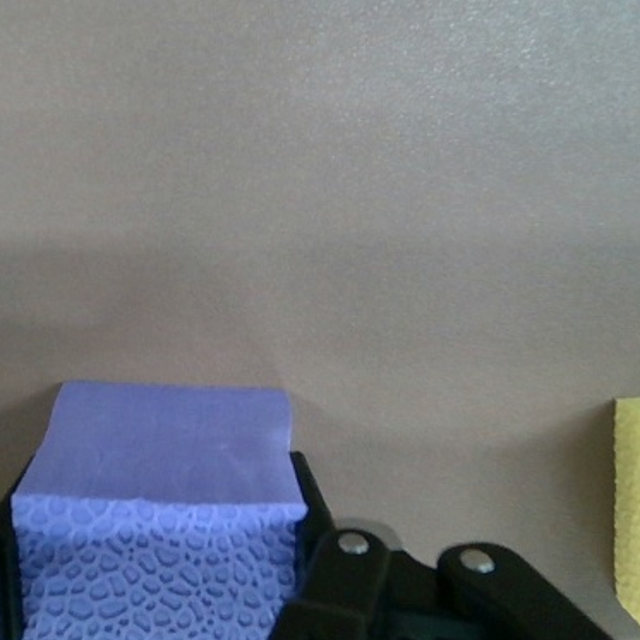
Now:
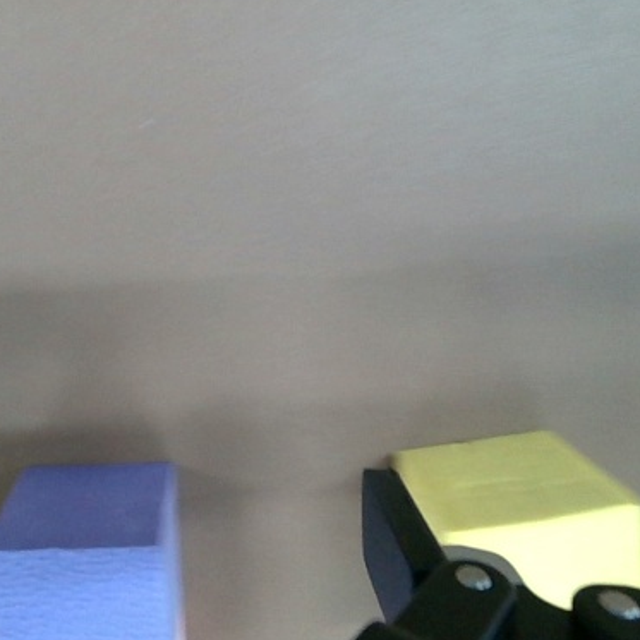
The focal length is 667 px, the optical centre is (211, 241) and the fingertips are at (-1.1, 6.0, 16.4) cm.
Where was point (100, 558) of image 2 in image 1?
[212, 519]
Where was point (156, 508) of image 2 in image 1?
[272, 447]
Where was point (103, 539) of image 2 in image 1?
[213, 488]
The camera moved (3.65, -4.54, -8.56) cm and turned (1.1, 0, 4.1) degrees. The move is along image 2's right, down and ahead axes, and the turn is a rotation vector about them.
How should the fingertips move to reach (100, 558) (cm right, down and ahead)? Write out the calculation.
Same point in image 1: (212, 519)
Lens distortion: small
Corrected for the turn = (212, 519) rotated by (-1.1, 0, -4.1) degrees = (233, 533)
Shift in x = 233 - 100 = 133 px
Pixels from centre = 233 - 211 = 22 px
Depth = (focal length × move right - pixels from centre × move ahead) / shift = (667 × 3.65 - 22 × (-8.56)) / 133 = (2434.55 - (-188.32)) / 133 = 2622.87 / 133 = 19.7 cm
Right of the camera = (x - centre x) × depth / focal length = (100 - 211) × 19.7 / 667 = -3.3 cm
Down from the camera = (y - centre y) × depth / focal length = (558 - 241) × 19.7 / 667 = 9.4 cm
From the fingertips = (right, down, depth) - fingertips = (-3.3, 9.4, 19.7) - (-1.1, 6.0, 16.4) = (-2.2, 3.4, 3.3) cm
Between the fingers? no
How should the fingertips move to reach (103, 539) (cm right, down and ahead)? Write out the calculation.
Same point in image 1: (213, 488)
Lens distortion: small
Corrected for the turn = (213, 488) rotated by (-1.1, 0, -4.1) degrees = (231, 502)
Shift in x = 231 - 103 = 128 px
Pixels from centre = 231 - 211 = 20 px
Depth = (focal length × move right - pixels from centre × move ahead) / shift = (667 × 3.65 - 20 × (-8.56)) / 128 = (2434.55 - (-171.2)) / 128 = 2605.75 / 128 = 20.4 cm
Right of the camera = (x - centre x) × depth / focal length = (103 - 211) × 20.4 / 667 = -3.3 cm
Down from the camera = (y - centre y) × depth / focal length = (539 - 241) × 20.4 / 667 = 9.1 cm
From the fingertips = (right, down, depth) - fingertips = (-3.3, 9.1, 20.4) - (-1.1, 6.0, 16.4) = (-2.2, 3.1, 4.0) cm
Between the fingers? no
